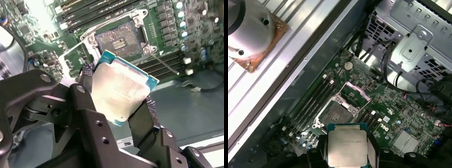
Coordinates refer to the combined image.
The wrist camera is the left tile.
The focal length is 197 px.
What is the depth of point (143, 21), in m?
0.275
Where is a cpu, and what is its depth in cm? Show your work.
Position in the image: (127, 86)
Edge pixels: (92, 75), (140, 104)
Size in the image = sqrt((140 - 92)^2 + (104 - 75)^2) = 56 px
Real size: about 4.3 cm
Distance = focal length * real size / size in the image = 197 * 4.3 / 56 = 15.1 cm
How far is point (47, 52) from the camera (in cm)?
30.7
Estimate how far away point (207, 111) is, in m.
0.250
